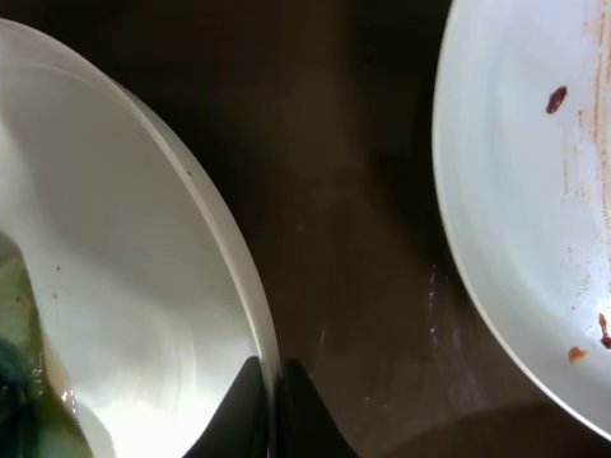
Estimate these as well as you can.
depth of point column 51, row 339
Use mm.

134 mm.

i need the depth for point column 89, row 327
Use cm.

12.9 cm.

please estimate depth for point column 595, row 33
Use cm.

10.4 cm.

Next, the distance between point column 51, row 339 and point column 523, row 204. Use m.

0.152 m.

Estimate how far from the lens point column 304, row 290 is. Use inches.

5.5 in.

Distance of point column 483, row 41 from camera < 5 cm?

No.

